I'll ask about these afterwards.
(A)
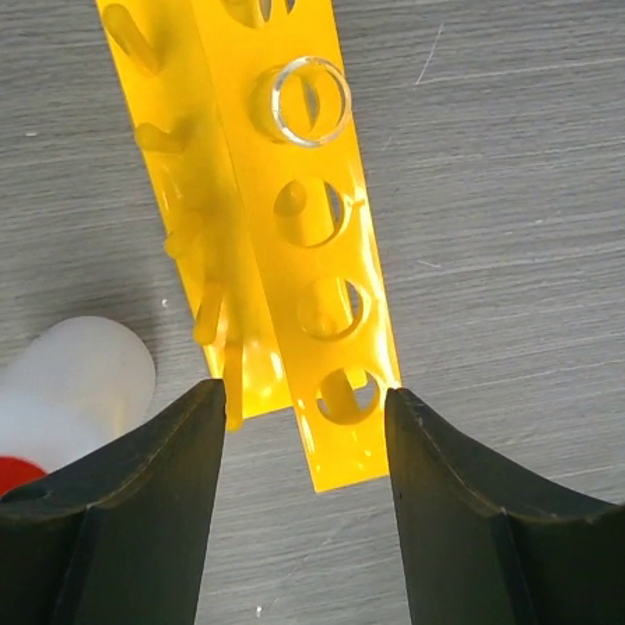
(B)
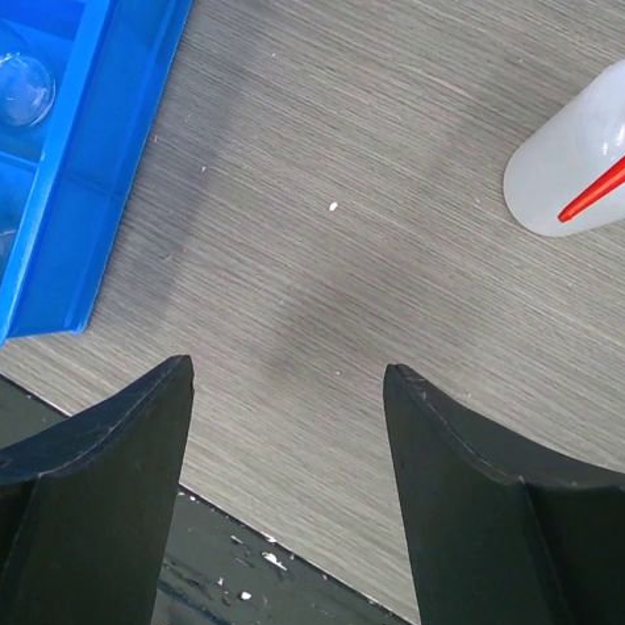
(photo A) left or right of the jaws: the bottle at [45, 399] Left!
